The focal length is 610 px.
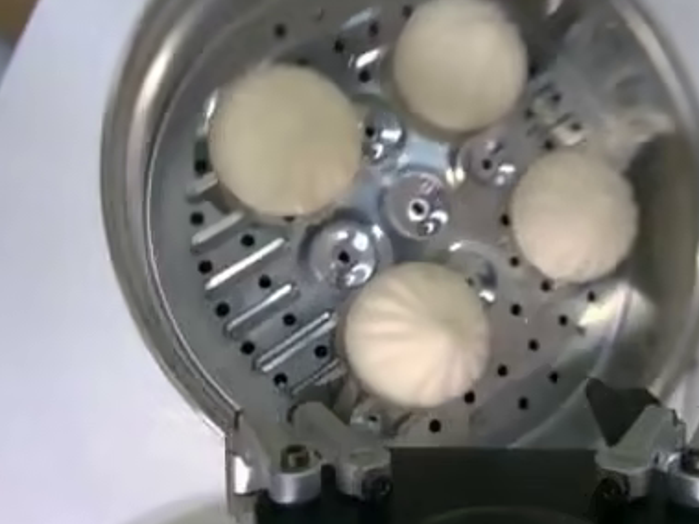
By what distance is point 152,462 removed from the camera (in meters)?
0.44

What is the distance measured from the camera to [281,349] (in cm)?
32.3

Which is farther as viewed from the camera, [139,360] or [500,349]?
[139,360]

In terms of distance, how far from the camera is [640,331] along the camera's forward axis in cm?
32.3

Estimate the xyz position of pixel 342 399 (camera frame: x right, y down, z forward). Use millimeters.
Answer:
(-3, 72, 323)

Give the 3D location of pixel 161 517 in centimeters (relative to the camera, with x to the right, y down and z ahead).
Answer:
(-12.4, 17.2, 43.5)

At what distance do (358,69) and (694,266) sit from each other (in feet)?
0.71

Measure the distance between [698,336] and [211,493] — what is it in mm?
335

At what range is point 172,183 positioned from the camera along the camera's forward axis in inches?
12.55

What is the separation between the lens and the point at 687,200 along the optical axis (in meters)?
0.30

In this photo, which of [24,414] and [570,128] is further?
[24,414]

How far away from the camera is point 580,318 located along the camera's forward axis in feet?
1.13

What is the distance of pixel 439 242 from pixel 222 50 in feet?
0.51

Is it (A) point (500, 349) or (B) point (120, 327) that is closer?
(A) point (500, 349)

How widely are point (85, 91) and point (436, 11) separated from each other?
281mm

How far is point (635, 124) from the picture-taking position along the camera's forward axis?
329 millimetres

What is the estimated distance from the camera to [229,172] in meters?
0.31

